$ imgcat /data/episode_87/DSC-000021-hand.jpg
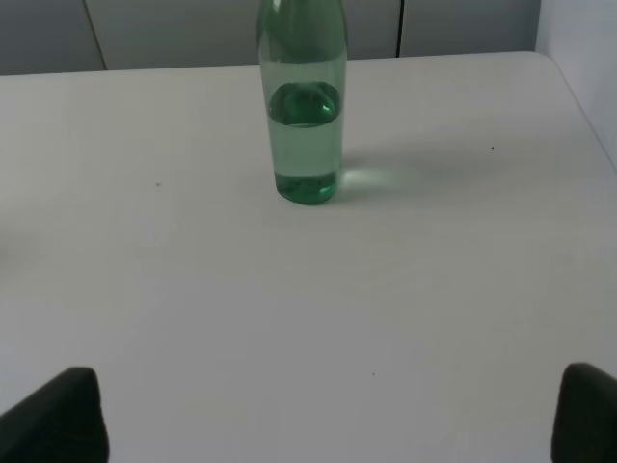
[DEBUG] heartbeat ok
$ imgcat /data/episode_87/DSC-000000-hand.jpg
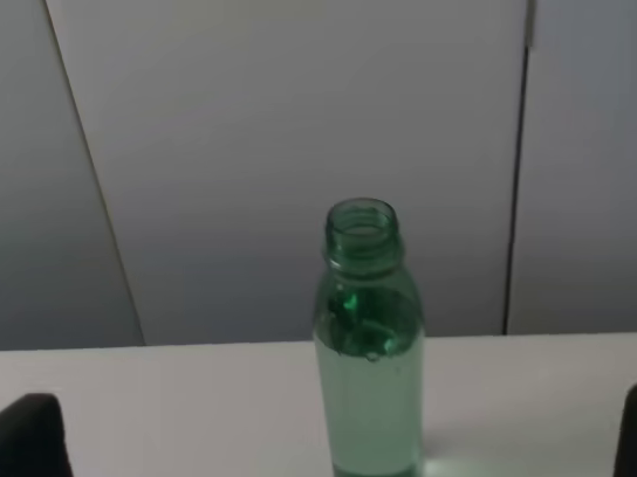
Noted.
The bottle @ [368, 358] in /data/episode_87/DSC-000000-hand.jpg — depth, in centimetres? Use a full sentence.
In camera coordinates, the bottle @ [368, 358] in /data/episode_87/DSC-000000-hand.jpg has a depth of 38.8 centimeters.
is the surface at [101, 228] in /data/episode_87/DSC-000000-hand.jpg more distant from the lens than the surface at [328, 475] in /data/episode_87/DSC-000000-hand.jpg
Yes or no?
Yes.
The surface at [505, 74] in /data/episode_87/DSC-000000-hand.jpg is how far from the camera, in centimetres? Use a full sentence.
By my estimate, the surface at [505, 74] in /data/episode_87/DSC-000000-hand.jpg is 66.5 centimeters from the camera.
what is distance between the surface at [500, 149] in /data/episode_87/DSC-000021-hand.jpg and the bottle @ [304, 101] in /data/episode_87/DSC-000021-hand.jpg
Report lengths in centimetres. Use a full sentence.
Taking depth into account, the surface at [500, 149] in /data/episode_87/DSC-000021-hand.jpg and the bottle @ [304, 101] in /data/episode_87/DSC-000021-hand.jpg are 23.4 centimeters apart.
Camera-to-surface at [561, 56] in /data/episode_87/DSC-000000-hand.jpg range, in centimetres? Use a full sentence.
The estimated depth of the surface at [561, 56] in /data/episode_87/DSC-000000-hand.jpg from the camera is 65.0 centimeters.
